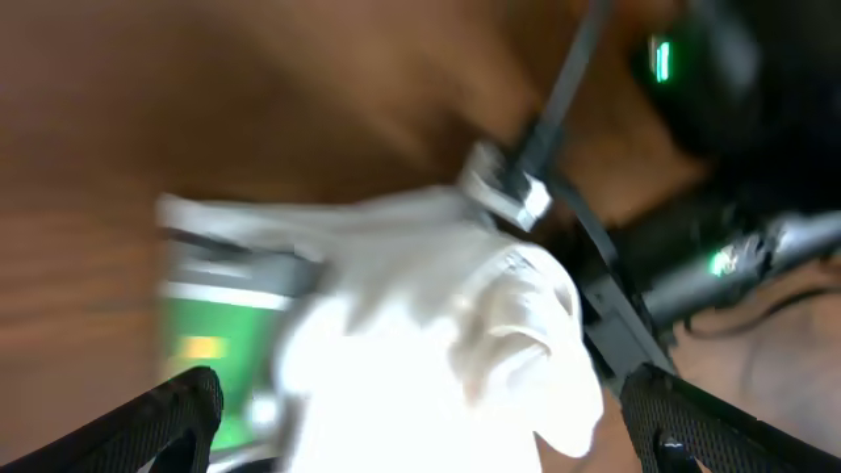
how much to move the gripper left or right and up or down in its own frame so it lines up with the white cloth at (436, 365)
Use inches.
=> 0.3 in to the right / 2.6 in down
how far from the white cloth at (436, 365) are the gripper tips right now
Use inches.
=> About 4.0 in
